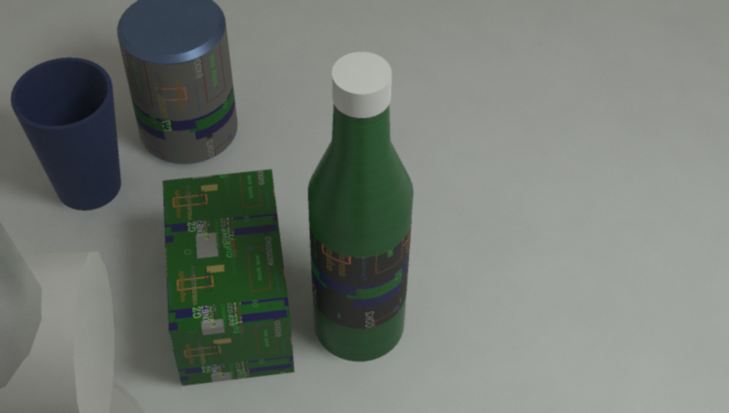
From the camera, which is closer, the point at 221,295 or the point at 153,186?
the point at 221,295

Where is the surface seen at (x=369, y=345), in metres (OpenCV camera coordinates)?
(0.003, 0.088, 0.698)

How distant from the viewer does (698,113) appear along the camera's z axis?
853 mm

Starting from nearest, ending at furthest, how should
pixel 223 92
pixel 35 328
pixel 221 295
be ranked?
1. pixel 35 328
2. pixel 221 295
3. pixel 223 92

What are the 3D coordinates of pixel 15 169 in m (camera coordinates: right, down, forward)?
(-0.257, -0.027, 0.811)

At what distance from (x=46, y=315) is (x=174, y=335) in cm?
16.3

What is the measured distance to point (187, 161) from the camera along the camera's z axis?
80.8 centimetres

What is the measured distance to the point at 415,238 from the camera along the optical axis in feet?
2.54

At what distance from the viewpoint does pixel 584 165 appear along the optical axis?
0.82m

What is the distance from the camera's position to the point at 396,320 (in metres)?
0.69

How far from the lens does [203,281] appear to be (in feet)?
2.21

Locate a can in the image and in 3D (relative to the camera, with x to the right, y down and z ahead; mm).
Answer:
[180, 77], at (-124, -87, 742)

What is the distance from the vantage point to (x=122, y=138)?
2.725ft

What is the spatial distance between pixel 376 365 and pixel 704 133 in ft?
1.06

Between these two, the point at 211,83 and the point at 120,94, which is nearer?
the point at 211,83

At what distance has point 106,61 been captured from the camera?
2.894 feet

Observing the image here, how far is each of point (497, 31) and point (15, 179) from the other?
0.40 metres

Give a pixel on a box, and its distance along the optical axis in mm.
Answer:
(226, 278), 674 mm

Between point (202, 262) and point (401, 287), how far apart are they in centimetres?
12.4
